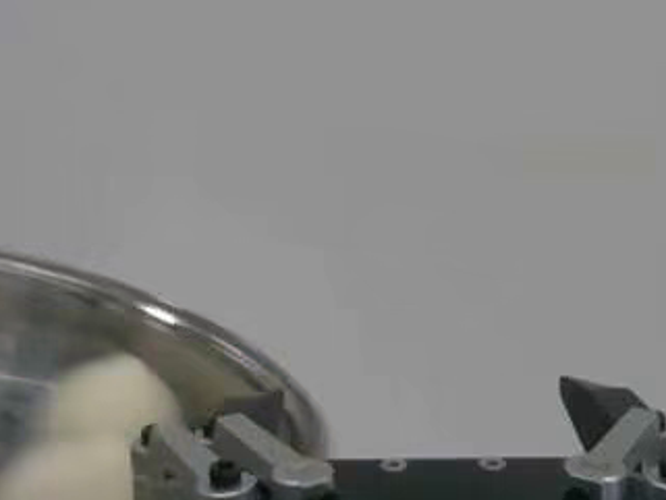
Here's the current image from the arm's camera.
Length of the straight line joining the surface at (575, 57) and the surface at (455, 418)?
Close to 0.307 m.

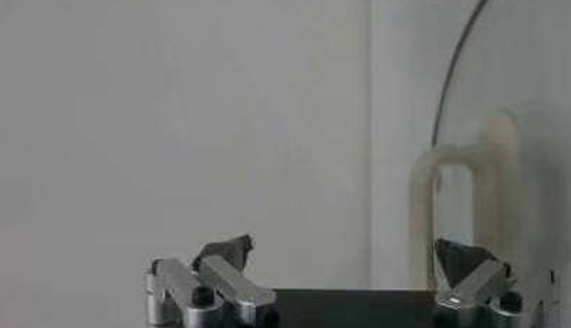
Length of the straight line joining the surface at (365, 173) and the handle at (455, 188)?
Close to 0.247 m.

